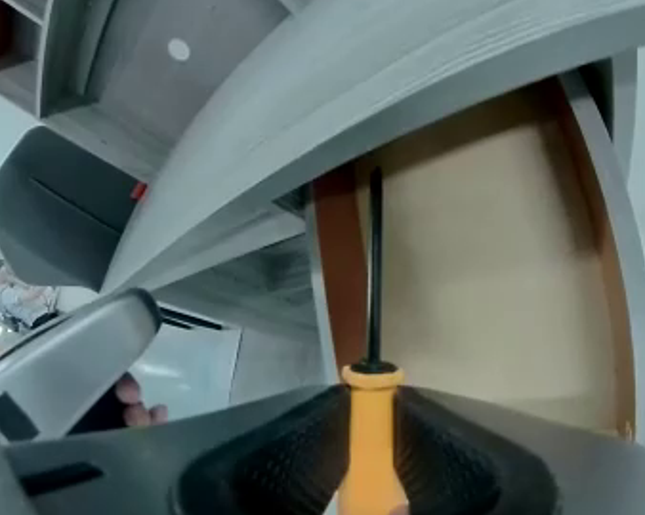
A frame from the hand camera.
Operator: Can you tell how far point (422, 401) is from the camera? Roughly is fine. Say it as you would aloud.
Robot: nine centimetres
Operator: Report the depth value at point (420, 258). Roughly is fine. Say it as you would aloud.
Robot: twenty-one centimetres
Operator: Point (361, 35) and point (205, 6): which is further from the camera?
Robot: point (205, 6)
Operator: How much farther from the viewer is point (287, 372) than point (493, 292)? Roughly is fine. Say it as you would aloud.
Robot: sixty-three centimetres
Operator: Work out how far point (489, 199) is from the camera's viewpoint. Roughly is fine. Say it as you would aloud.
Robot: seventeen centimetres
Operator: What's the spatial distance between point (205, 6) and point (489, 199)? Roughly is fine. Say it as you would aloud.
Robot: fifty-seven centimetres
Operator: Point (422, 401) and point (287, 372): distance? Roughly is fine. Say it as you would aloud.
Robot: seventy-seven centimetres
